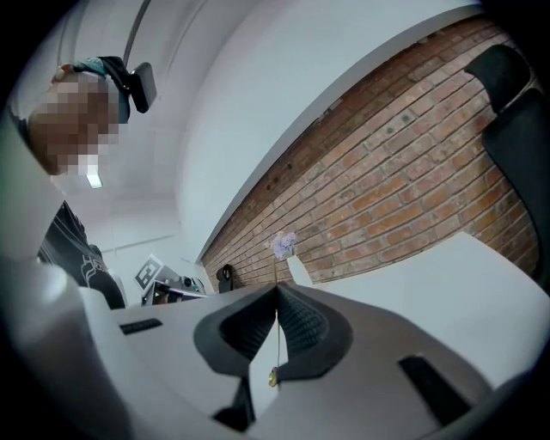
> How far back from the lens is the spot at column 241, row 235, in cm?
112.0
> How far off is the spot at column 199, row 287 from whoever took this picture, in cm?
168.3
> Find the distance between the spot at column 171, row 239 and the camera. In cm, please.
228.0
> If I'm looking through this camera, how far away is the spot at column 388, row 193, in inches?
15.6
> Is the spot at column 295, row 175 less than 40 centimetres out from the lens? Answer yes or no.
No.
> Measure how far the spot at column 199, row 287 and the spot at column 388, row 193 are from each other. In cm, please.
233.9
